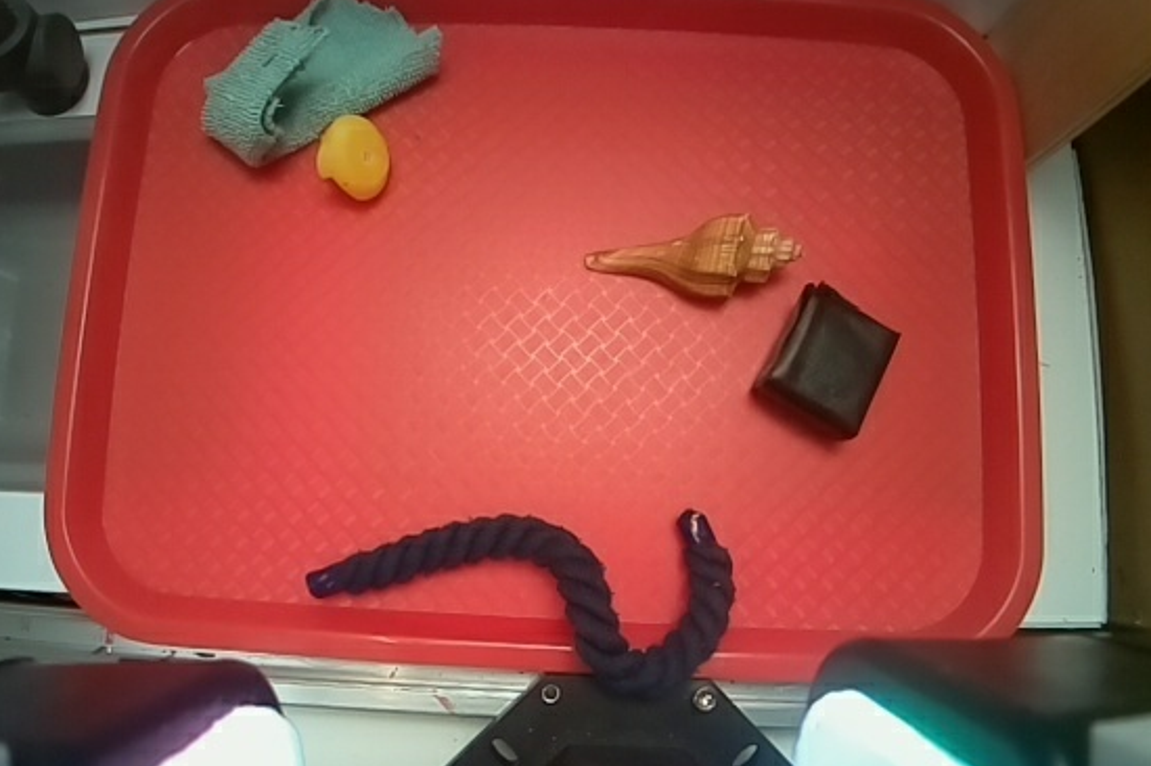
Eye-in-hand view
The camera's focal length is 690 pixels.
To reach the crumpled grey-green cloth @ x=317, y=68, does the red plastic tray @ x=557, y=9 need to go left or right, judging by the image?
Left

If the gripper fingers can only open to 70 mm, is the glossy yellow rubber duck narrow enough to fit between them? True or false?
True

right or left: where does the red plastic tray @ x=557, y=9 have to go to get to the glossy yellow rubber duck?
Left

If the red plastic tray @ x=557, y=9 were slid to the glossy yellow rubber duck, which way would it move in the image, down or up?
Down

